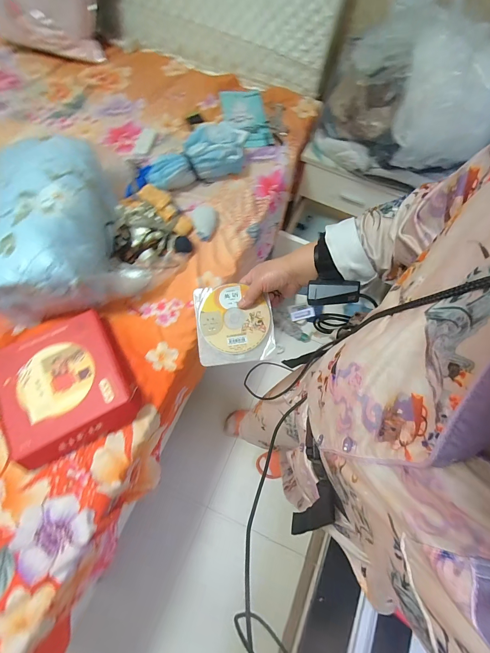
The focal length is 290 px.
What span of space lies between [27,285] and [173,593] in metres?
1.469

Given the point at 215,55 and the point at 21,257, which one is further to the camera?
the point at 215,55

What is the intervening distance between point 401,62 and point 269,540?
1.619m

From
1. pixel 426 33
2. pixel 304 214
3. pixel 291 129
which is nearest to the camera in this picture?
pixel 426 33

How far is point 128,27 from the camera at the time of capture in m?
1.304

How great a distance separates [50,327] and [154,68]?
1.128 metres

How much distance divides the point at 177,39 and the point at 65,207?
40.09 inches

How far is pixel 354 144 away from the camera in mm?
1029

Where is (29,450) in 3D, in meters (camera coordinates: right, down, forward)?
(-0.463, 0.266, 0.633)

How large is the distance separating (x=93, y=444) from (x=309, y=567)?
0.846m

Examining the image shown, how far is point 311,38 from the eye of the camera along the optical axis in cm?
109.0

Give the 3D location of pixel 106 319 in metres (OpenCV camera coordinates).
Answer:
(-0.380, -0.019, 0.806)

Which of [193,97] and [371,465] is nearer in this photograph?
[371,465]

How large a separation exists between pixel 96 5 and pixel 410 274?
167.0cm

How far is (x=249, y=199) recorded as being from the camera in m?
1.014

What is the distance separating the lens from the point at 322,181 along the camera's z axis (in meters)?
1.219

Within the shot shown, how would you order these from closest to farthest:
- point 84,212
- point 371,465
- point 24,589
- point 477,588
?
point 477,588, point 371,465, point 24,589, point 84,212

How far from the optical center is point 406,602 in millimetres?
210

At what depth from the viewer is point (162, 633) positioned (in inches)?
48.28

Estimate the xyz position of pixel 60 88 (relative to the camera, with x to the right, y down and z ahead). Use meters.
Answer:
(-0.729, -0.942, 1.165)

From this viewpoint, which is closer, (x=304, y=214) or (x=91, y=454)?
(x=91, y=454)

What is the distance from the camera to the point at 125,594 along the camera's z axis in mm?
1250

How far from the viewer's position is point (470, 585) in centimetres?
14.9
